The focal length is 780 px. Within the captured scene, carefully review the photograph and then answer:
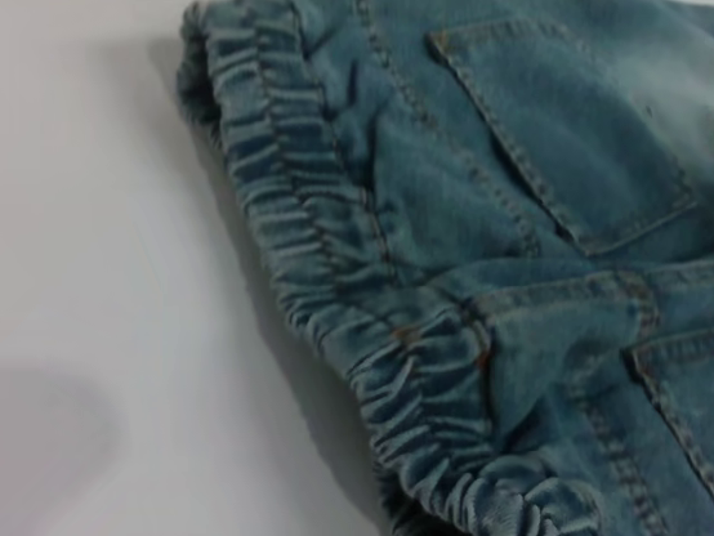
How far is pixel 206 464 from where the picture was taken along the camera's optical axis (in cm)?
27.3

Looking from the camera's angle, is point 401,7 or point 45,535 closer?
point 45,535

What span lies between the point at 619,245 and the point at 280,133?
0.588 ft

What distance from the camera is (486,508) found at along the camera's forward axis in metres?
0.267

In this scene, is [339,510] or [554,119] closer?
[339,510]

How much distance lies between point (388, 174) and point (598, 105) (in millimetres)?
157

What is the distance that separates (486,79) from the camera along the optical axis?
409 millimetres

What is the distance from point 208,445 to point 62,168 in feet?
0.396

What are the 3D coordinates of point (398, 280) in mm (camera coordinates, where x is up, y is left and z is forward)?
(-5, -17, 319)

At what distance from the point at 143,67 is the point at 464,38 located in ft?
0.556

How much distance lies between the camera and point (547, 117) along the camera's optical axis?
41.6 cm

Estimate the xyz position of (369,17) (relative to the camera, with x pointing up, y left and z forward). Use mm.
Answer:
(127, -6, 398)

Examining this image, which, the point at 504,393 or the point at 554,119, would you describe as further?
the point at 554,119

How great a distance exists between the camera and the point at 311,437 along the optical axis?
0.296 m

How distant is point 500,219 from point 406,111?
0.070 meters

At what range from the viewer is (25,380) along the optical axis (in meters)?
0.260

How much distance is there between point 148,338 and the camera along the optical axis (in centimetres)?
28.6

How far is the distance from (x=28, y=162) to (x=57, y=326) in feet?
0.224

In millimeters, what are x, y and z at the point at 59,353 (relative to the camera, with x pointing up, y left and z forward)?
(-29, 101, 269)

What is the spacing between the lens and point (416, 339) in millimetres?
290

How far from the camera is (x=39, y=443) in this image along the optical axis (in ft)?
0.830
